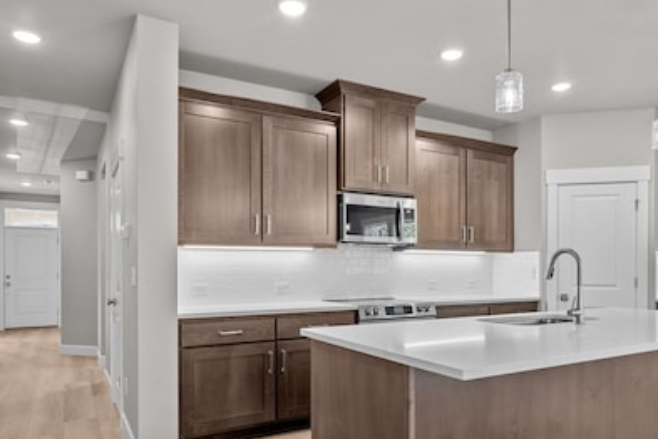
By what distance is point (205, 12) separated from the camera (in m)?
3.32

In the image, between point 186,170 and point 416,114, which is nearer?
point 186,170

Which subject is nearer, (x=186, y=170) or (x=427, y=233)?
(x=186, y=170)

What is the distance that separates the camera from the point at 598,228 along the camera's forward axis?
498 cm

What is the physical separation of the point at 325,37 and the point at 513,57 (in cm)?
137

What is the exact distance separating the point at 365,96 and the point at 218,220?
1.62 m

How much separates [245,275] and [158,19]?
193 centimetres

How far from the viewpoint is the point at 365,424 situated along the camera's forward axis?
1.94 meters

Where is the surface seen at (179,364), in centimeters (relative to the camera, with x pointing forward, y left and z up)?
(341, 95, -93)

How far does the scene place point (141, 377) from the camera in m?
3.19

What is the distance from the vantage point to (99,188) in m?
6.83

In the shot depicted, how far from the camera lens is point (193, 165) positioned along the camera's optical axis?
3804mm

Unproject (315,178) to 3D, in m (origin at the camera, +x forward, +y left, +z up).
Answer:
(4.29, 0.10, 0.31)

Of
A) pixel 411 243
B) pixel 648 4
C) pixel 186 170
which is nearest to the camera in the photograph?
pixel 648 4

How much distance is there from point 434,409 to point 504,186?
4080 millimetres

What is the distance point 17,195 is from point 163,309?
29.5 ft

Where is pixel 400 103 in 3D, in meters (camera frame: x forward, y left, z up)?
(4.68, -0.63, 0.99)

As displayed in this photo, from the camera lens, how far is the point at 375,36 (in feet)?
11.8

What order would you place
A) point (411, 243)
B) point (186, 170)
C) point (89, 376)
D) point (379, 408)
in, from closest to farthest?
1. point (379, 408)
2. point (186, 170)
3. point (411, 243)
4. point (89, 376)

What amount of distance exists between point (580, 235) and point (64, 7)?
452 centimetres

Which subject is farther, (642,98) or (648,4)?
(642,98)

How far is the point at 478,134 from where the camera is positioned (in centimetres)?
584

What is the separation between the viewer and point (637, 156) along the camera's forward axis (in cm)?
488
